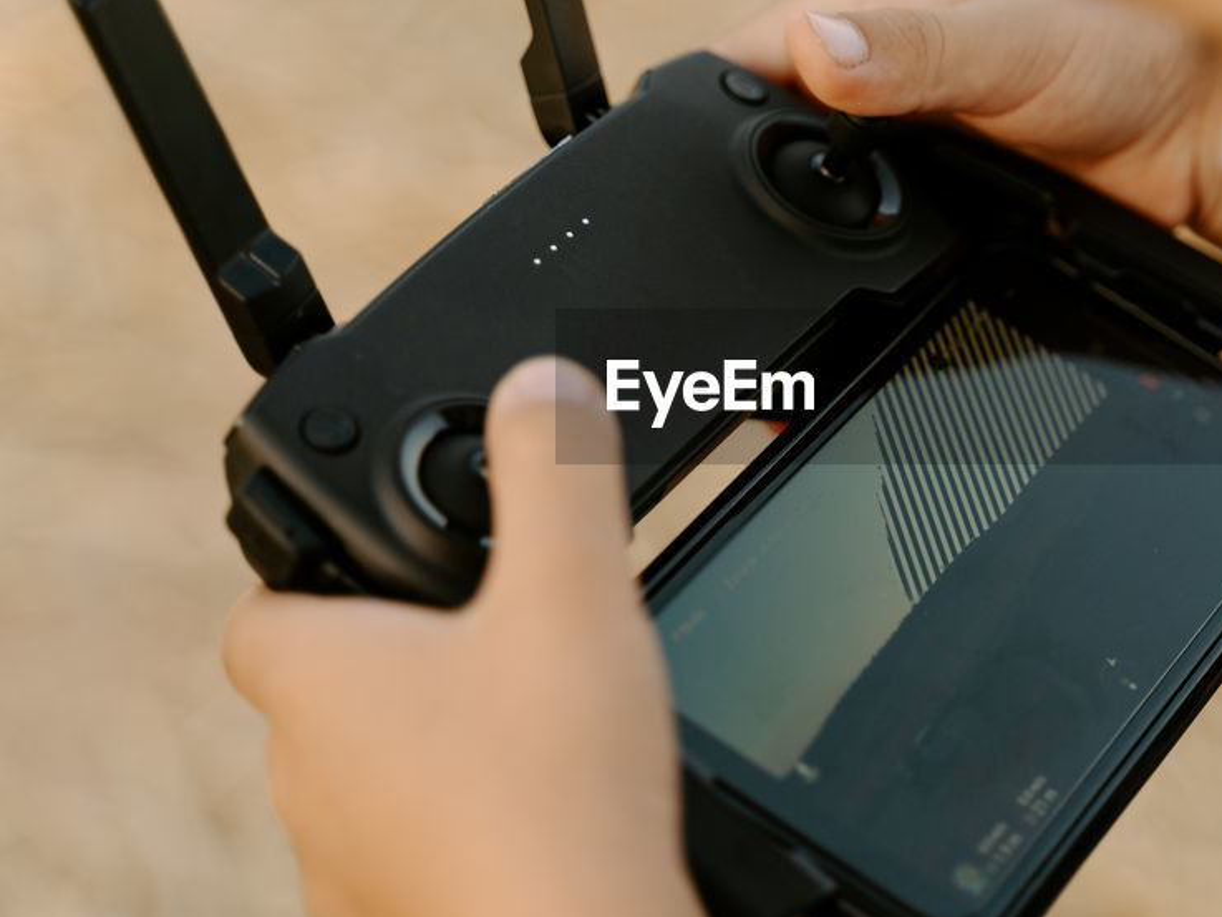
range to the antenna near x=198, y=164 (cm) ... 35.3
distance camera to the smartphone near x=987, y=601 (cm) ... 37.9
the smartphone near x=987, y=601 grip opening (cm) ... 7.9
distance the antenna near x=198, y=164 to the smartphone near x=987, y=601 (cm) ... 13.9
